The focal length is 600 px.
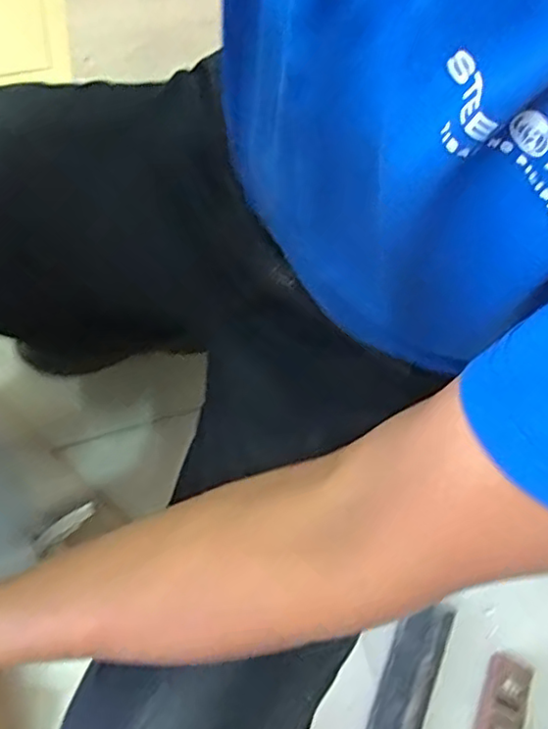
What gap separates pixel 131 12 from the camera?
96.4 centimetres

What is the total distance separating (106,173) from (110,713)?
1.160 feet

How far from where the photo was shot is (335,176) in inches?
11.12

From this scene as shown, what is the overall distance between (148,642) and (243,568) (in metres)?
0.060

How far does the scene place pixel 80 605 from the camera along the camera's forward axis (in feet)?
1.012

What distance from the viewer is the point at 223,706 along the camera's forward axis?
33.2cm

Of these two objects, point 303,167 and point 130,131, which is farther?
point 130,131

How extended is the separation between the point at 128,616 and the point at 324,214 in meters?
0.222

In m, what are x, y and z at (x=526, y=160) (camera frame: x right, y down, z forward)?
(0.081, -0.065, 0.192)

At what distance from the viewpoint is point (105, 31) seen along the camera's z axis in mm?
954

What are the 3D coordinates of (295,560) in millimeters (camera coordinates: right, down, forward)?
(9, 86, 268)

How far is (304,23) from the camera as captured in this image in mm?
239

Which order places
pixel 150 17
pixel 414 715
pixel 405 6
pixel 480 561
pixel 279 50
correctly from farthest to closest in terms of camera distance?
pixel 150 17, pixel 414 715, pixel 279 50, pixel 480 561, pixel 405 6

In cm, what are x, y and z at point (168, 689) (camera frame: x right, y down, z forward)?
(-5.8, 17.7, 33.5)

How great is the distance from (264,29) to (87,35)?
2.750 ft

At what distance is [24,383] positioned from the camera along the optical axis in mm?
810

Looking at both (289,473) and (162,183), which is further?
(162,183)

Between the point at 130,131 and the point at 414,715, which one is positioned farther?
the point at 414,715

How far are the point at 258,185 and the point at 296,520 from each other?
20.4 cm

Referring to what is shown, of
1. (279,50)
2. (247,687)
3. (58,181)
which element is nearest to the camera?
(279,50)

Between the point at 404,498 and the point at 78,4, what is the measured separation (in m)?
1.028

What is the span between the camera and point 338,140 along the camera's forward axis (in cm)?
26.5

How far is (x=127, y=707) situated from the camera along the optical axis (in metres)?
0.329
